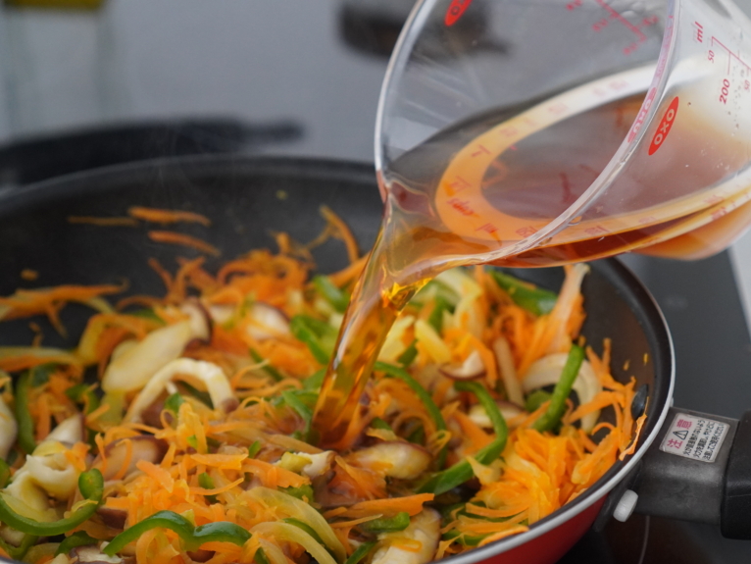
Input: what is distance of the shredded carrot at <390, 505> to the camera
Output: It's 0.476 metres away.
Input: Next: the green bell pepper strip at <181, 531> or the sliced onion at <188, 370>, which is closer to the camera?
Output: The green bell pepper strip is nearer.
